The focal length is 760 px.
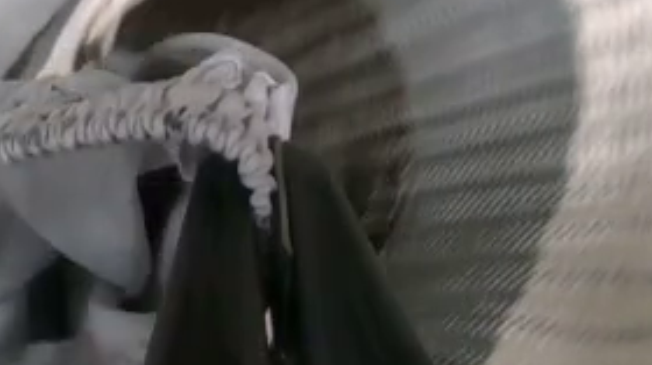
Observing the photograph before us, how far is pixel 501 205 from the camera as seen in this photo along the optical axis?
0.569m

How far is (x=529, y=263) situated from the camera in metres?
0.516

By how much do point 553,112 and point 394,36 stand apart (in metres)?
0.158

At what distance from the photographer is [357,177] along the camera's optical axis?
0.699m

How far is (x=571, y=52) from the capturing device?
57.4 cm

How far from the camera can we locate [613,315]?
43.3 centimetres

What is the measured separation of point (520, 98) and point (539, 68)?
25 mm

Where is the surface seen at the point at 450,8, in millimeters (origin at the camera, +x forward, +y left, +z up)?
(627, -95, 138)

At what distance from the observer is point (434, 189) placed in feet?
2.075

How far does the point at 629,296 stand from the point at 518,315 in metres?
0.073

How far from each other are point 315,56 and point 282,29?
41 millimetres

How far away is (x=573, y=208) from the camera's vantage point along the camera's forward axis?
1.699ft

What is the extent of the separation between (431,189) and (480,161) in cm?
4.7

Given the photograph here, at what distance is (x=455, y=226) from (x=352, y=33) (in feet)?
0.647

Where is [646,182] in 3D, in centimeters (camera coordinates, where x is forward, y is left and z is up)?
(48.9, -18.8, 0.0)

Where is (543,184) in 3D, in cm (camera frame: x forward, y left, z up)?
(55.0, -14.6, -0.2)

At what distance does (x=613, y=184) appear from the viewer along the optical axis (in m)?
0.506

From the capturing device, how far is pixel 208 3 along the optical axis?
2.069 ft
